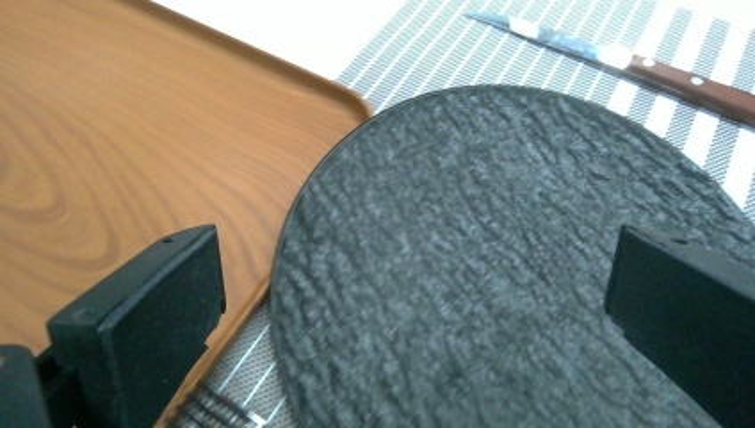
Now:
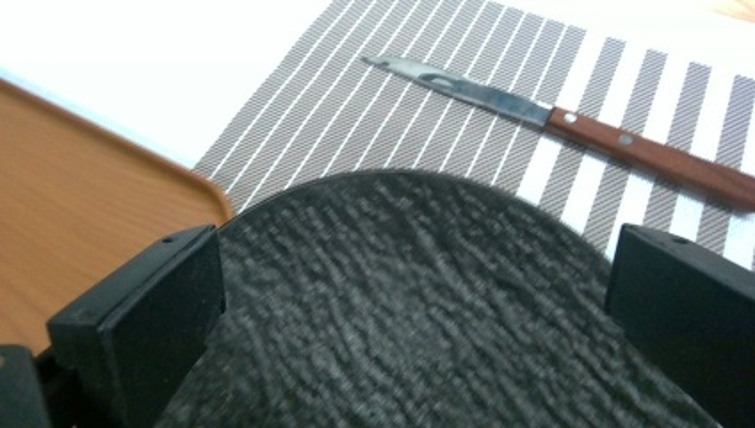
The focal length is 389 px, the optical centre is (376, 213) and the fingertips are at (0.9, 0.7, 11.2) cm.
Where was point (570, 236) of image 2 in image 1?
[655, 139]
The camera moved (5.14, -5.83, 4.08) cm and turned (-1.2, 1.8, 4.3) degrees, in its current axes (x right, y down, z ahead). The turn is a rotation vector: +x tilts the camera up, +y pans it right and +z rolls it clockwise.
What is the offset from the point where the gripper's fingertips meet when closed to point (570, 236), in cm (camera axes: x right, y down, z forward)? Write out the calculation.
In image 1: (655, 139)
Lens distortion: small
Without the rotation = (655, 139) rotated by (1.2, -1.8, -4.3) degrees = (632, 112)
Shift in y = 112 − 236 = -124 px
Pixels from centre = 112 − 213 = -101 px
Depth = (focal length × move down − pixels from centre × move ahead) ÷ shift = (389 × (-5.83) − (-101) × 4.08) ÷ (-124) = (-2267.87 − (-412.08)) ÷ (-124) = -1855.79 ÷ (-124) = 15.0 cm
Right of the camera = (x − centre x) × depth ÷ focal length = (570 − 376) × 15.0 ÷ 389 = 7.5 cm
Down from the camera = (y − centre y) × depth ÷ focal length = (236 − 213) × 15.0 ÷ 389 = 0.9 cm
Offset = (right, down, depth) − fingertips = (7.5, 0.9, 15.0) − (0.9, 0.7, 11.2) = (6.6, 0.2, 3.8) cm
Is that point where the fingertips would close? no
